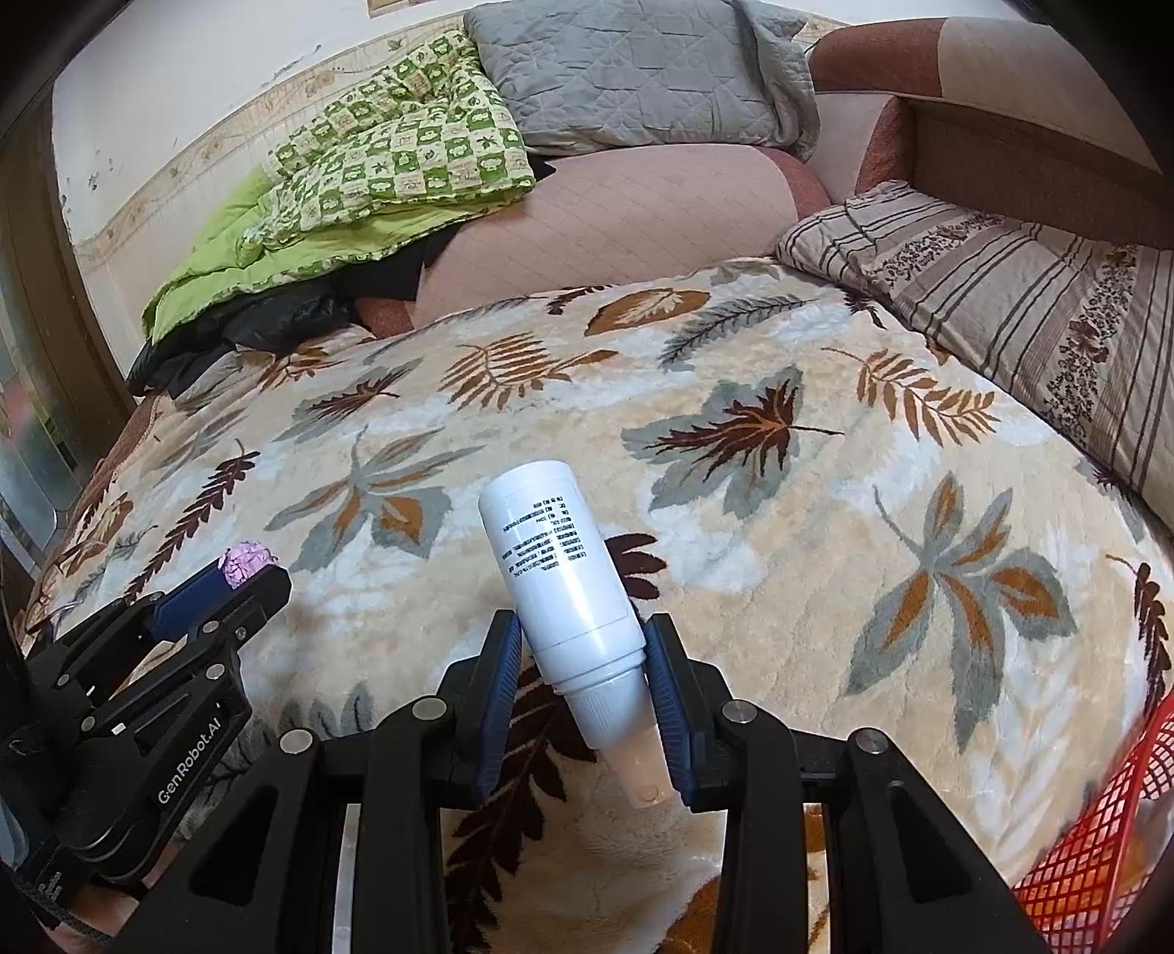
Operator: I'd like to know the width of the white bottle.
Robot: 2.8 cm.
